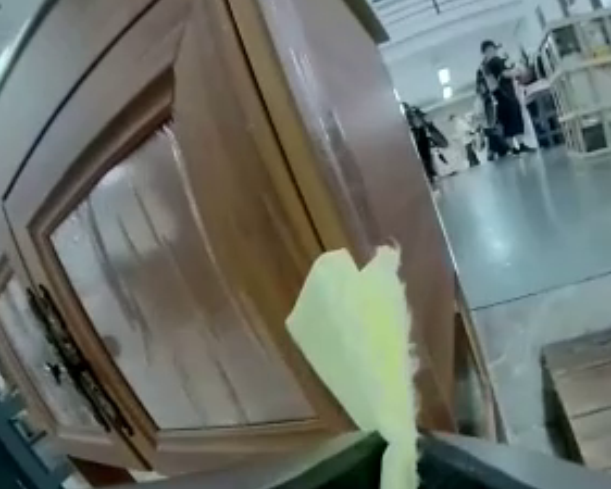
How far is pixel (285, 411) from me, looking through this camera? approximately 0.182 meters
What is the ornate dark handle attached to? The front of the wooden cabinet.
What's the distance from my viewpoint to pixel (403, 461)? approximately 0.078 meters
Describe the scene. A tilted, close-up view shows a glossy brown wooden cabinet with panelled doors and an ornate dark metal handle. A pale yellow-green piece of material with a ragged edge is in front of it, by the dark gripper. Behind, people stand in a large workshop-like space with a shiny grey floor.
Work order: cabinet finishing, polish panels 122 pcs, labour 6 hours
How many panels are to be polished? 122 pcs
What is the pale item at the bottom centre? It is a pale yellow-green piece of cloth-like or paper-like material with a ragged edge.
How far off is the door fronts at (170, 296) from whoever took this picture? approximately 0.195 meters
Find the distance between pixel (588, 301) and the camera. approximately 0.394 meters
